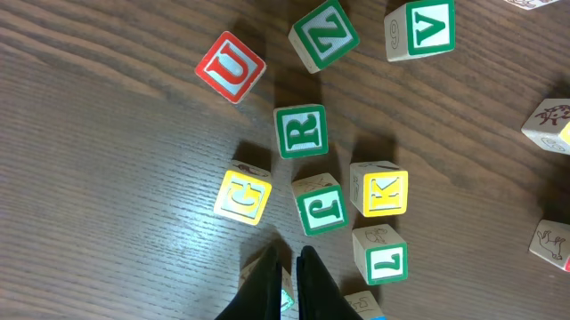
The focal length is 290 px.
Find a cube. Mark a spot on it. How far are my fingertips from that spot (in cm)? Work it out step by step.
Where the fingertips would meet: at (284, 262), depth ≈ 9.5 cm
Cube: at (378, 244), depth ≈ 20.0 cm
Ahead = object depth - fingertip depth = 20.0 - 9.5 = 10.5 cm
Right of the fingertips ≈ 6.5 cm
Down from the fingertips ≈ 2.5 cm
Straight-line distance = √(ahead² + right² + down²) = √(10.5² + 6.5² + 2.5²) = 12.6 cm
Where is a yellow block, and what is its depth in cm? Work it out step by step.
Location: (385, 183)
Opposite edges: (363, 193), (407, 193)
Size in pixels = 407 - 363 = 44 px
Real size ≈ 3.0 cm
Depth = focal length · real size / size in pixels = 290 · 3.0 / 44 = 19.8 cm
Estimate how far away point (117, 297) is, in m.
0.220
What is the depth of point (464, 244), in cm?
23.9
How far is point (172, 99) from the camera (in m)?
0.193
